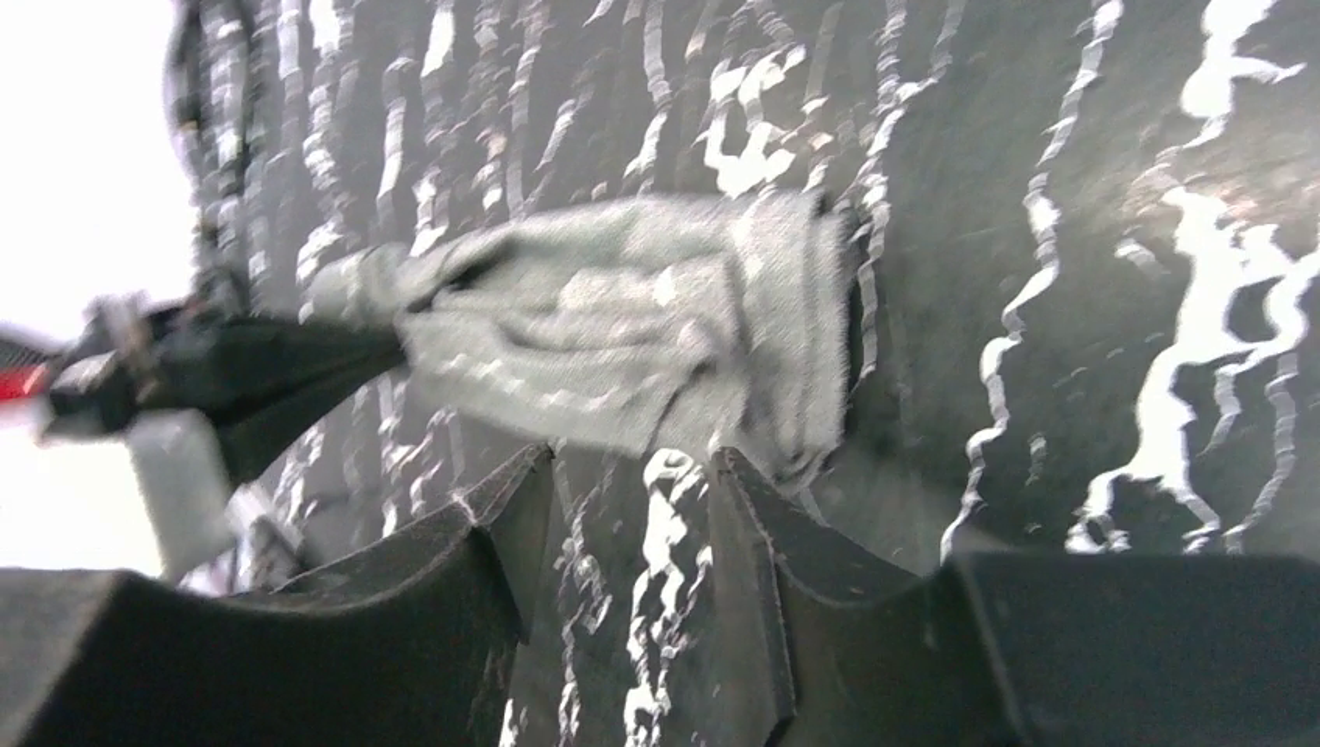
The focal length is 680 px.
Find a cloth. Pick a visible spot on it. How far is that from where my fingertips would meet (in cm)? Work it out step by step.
Where the fingertips would meet: pixel (625, 460), depth ≈ 14.9 cm
Cloth: pixel (624, 326), depth ≈ 23.4 cm
Forward = object depth - fingertip depth = 23.4 - 14.9 = 8.5 cm
Right of the fingertips ≈ -0.5 cm
Down from the fingertips ≈ -3.6 cm
Total distance = √(forward² + right² + down²) = √(8.5² + (-0.5)² + (-3.6)²) = 9.2 cm
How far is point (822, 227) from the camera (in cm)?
19.4
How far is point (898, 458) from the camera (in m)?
0.193
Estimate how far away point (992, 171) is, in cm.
16.9
